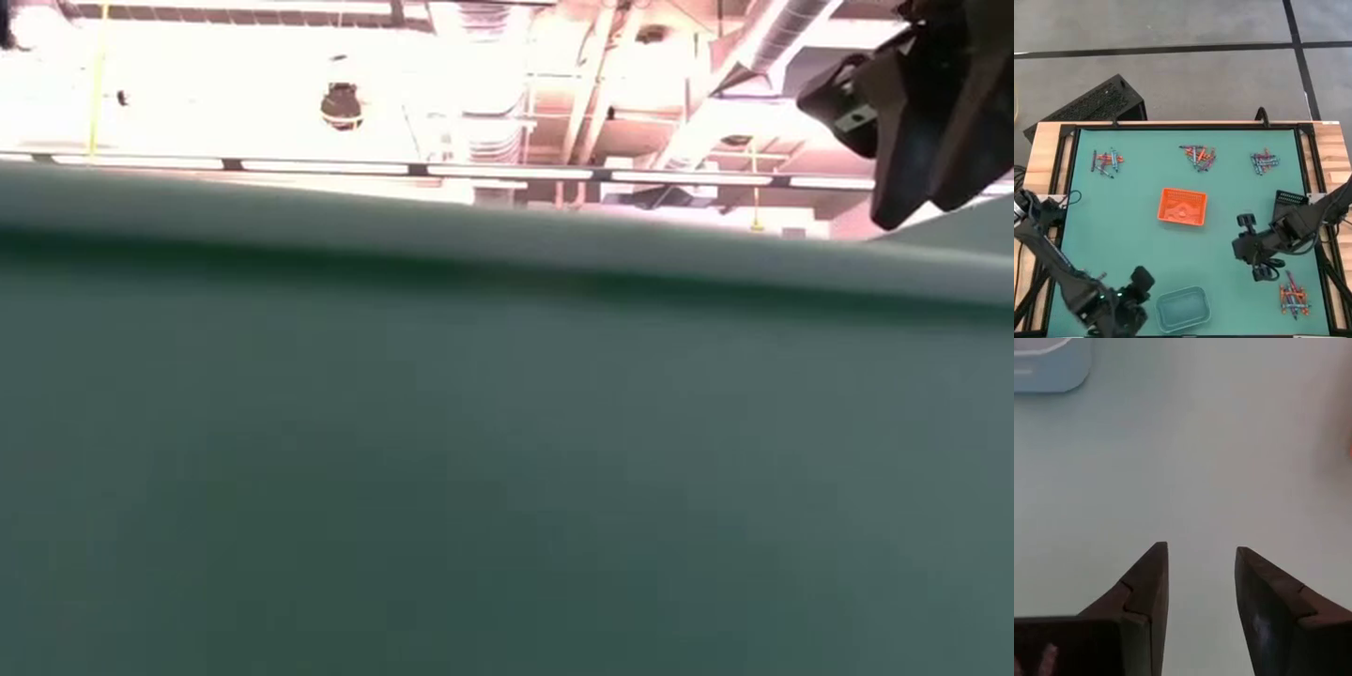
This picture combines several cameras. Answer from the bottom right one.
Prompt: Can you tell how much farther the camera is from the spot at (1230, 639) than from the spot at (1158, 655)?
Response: 133 mm

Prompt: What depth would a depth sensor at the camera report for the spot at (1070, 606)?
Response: 211 mm

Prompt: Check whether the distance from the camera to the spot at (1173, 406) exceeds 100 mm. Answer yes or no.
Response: yes

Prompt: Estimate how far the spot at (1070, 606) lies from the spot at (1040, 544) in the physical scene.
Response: 49 mm

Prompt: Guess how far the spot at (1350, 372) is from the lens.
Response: 254 mm

